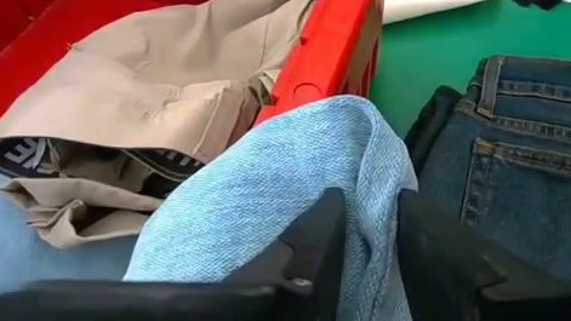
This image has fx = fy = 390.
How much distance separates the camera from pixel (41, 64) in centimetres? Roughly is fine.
43

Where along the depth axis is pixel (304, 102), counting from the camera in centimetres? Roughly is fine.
12

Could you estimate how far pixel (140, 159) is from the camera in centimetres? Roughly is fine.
26

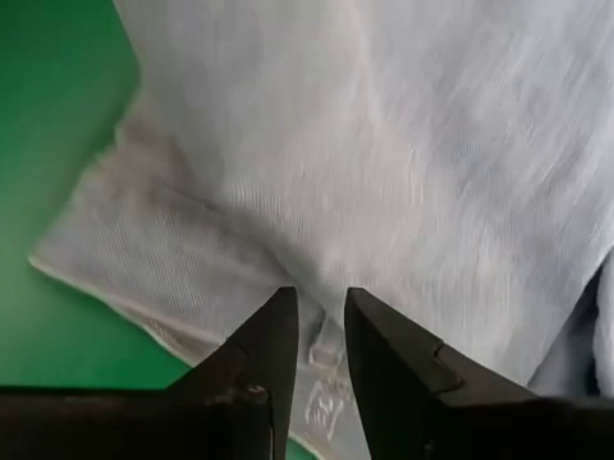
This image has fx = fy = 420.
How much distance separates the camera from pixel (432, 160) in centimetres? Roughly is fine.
16

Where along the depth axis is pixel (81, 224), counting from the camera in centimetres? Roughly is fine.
13

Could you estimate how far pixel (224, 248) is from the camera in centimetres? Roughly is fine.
13

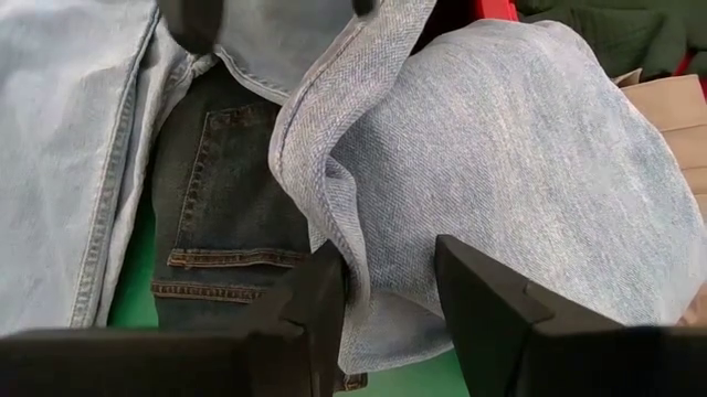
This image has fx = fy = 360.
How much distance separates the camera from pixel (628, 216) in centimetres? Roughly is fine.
14

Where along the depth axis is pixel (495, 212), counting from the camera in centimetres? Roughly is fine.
12

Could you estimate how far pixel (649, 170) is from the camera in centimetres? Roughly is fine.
15

